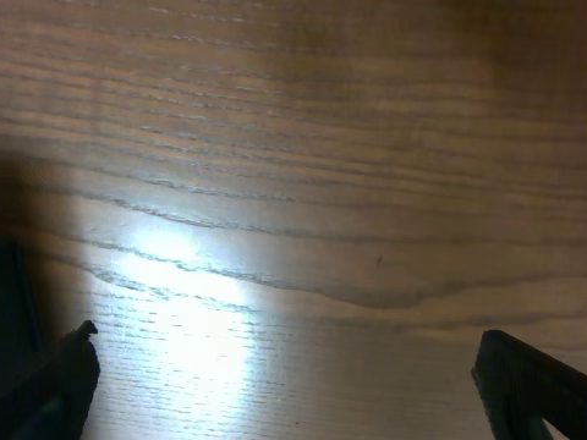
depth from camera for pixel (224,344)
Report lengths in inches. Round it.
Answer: 9
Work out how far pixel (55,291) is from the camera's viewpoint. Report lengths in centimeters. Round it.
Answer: 21
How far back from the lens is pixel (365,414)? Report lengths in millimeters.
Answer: 241
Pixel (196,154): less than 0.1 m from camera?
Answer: No.
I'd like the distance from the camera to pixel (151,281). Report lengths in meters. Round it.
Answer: 0.21
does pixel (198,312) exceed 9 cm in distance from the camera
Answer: Yes.
